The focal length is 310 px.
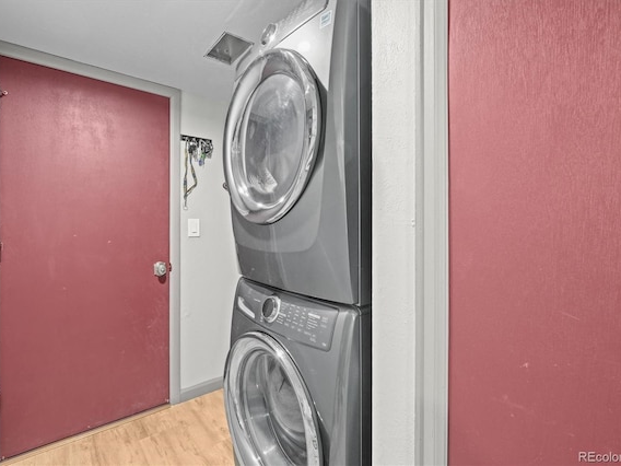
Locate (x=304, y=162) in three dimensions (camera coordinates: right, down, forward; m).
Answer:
(-0.02, -0.19, 0.85)

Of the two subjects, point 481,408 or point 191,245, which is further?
point 191,245

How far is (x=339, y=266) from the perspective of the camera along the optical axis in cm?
81

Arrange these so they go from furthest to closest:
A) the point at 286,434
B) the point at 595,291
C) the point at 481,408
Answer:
the point at 286,434
the point at 481,408
the point at 595,291

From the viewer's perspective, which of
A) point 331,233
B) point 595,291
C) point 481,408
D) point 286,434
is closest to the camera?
point 595,291

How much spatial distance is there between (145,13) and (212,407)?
2.24m

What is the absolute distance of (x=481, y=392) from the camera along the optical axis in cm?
60

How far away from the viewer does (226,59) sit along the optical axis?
5.48 feet

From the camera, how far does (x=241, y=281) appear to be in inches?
48.9

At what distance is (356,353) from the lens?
81cm

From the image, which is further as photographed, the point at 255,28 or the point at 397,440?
the point at 255,28

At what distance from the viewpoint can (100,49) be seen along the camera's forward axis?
1546mm

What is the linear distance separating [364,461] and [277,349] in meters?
0.37

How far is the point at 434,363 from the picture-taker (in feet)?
2.12

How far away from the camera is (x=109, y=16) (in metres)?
1.29

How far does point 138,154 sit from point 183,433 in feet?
5.61

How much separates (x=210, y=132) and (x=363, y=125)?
1670 millimetres

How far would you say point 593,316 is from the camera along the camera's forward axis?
0.48 metres

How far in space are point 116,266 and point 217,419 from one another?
1146mm

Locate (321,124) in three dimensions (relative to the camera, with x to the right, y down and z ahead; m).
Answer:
(0.03, -0.29, 0.83)

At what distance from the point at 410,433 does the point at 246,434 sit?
0.75 meters

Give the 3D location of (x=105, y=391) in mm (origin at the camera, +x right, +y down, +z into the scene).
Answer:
(-1235, 949, 1814)
